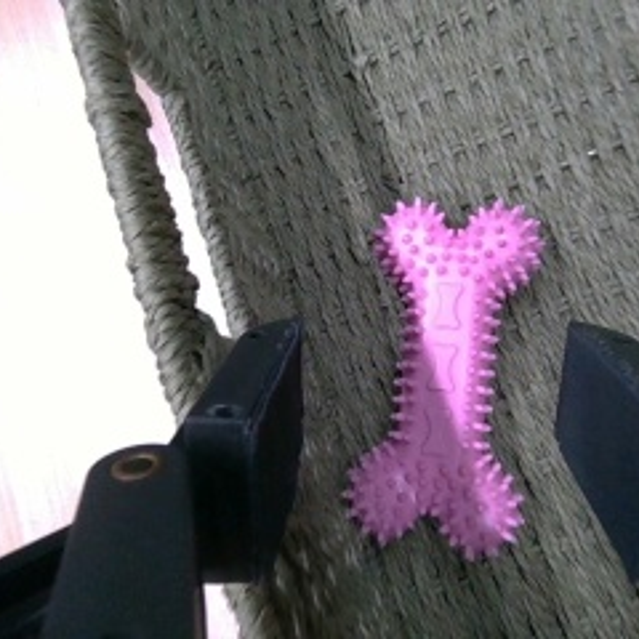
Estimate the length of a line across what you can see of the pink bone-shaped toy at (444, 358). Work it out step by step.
Real span ~ 9.5 cm
Opposite edges: (434, 518), (454, 228)
Span in pixels = sqrt((454 - 434)**2 + (518 - 228)**2) = 291 px
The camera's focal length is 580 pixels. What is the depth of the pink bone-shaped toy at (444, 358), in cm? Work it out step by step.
Distance = focal length * real span / span in pixels = 580 * 9.5 / 291 = 18.9 cm
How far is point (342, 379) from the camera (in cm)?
22.2
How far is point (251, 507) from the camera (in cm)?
7.3
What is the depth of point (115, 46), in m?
0.132
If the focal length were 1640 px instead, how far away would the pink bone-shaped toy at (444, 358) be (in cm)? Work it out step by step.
Distance = focal length * real span / span in pixels = 1640 * 9.5 / 291 = 53.5 cm
